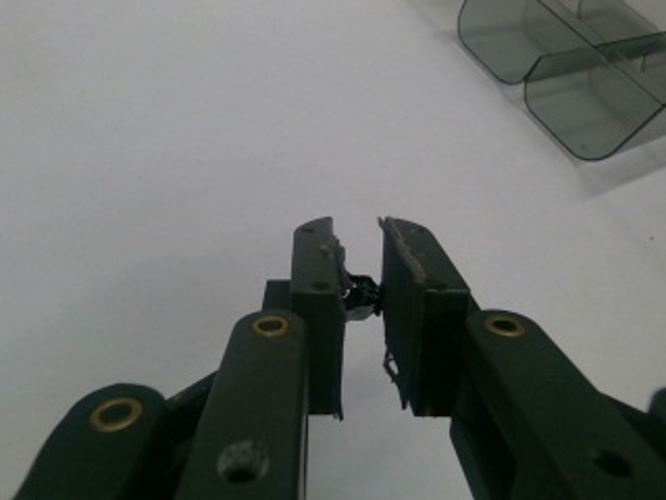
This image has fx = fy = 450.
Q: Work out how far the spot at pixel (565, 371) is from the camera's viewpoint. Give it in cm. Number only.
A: 6.2
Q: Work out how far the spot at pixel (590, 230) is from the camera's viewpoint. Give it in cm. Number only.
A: 21.2
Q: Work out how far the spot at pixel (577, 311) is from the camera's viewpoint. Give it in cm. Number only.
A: 18.4
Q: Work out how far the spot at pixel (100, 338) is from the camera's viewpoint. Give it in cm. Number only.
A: 13.2
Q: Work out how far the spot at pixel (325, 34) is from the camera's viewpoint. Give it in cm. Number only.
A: 24.8
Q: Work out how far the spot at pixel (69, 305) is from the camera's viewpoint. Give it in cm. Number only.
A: 13.5
